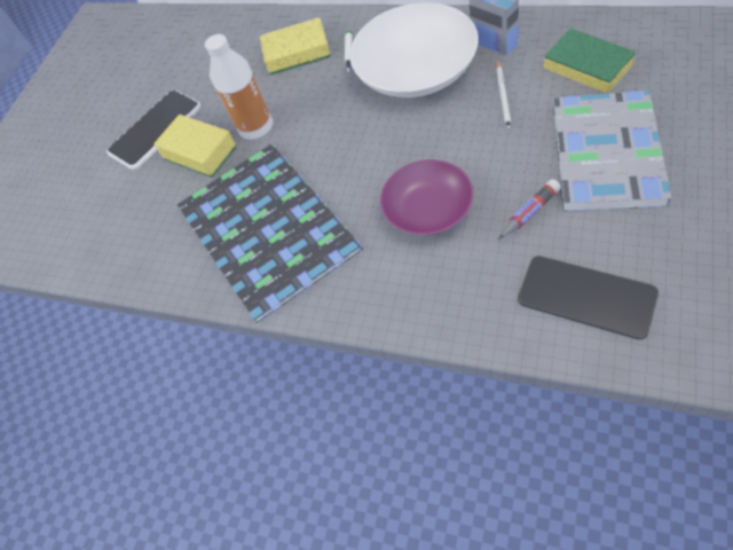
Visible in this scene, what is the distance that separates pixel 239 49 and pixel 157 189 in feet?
1.029

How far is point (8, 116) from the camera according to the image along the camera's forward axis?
3.652 feet

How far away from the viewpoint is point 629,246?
751 mm

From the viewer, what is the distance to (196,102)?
1.023 meters

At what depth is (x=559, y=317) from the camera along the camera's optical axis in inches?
28.40

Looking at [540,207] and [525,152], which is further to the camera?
[525,152]

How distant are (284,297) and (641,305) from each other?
43.1cm

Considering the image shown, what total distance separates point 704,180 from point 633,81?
193mm

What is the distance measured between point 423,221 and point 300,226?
169 millimetres

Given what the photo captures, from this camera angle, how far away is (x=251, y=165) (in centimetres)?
92.6

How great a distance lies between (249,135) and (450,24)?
364 mm

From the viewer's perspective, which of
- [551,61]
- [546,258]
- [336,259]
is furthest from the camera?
[551,61]

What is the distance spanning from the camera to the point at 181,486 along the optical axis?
148.7cm

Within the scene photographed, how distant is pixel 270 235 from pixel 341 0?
2.201 feet

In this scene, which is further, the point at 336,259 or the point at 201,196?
the point at 201,196

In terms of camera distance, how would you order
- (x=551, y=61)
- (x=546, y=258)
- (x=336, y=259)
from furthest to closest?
(x=551, y=61)
(x=336, y=259)
(x=546, y=258)

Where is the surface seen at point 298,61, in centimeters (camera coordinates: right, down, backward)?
(-11.3, -35.5, -102.1)

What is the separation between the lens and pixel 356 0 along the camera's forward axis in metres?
1.265

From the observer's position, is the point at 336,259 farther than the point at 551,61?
No

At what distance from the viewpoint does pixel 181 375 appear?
1.641 m

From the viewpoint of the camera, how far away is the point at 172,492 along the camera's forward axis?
4.868 feet

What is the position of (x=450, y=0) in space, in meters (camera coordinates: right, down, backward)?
(0.166, -0.540, -1.209)

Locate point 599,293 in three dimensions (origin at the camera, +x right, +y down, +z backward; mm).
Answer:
(273, 22, -718)
